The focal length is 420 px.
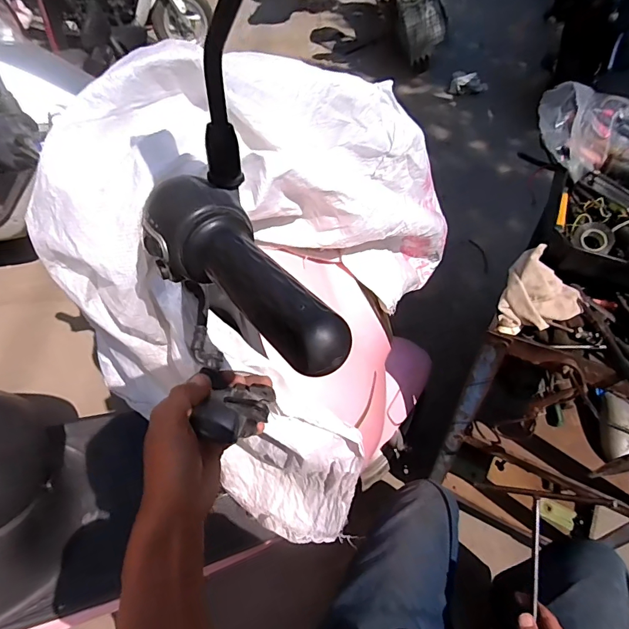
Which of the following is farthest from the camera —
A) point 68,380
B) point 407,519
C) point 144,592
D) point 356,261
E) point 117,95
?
point 68,380

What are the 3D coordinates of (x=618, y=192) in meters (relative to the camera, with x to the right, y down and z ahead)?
(0.491, -0.191, 0.667)

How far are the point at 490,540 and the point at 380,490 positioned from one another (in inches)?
11.87

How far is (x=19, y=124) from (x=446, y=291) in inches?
51.24

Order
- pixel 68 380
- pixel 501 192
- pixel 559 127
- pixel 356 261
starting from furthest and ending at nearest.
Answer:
pixel 501 192
pixel 68 380
pixel 559 127
pixel 356 261

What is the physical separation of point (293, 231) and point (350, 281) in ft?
0.403

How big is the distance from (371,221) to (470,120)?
193.4 cm

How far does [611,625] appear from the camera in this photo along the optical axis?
0.504m

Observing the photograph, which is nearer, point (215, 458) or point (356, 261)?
point (215, 458)

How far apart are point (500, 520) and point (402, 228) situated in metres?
0.843

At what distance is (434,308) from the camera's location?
4.948 ft

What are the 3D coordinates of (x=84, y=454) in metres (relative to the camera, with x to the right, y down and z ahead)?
(-0.477, 0.300, 0.887)

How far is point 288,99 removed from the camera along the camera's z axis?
0.421m

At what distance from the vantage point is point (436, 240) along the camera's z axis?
62.2 cm

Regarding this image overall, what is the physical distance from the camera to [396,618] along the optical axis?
52.9 cm

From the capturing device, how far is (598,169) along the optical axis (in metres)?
0.708

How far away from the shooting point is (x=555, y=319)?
1.950 feet

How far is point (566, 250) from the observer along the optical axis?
0.606 m

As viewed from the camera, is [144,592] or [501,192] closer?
[144,592]

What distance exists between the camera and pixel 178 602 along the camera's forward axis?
33.5 cm

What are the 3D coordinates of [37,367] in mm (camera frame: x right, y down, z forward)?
(-866, 178, 1373)

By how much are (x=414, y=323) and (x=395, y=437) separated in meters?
0.617
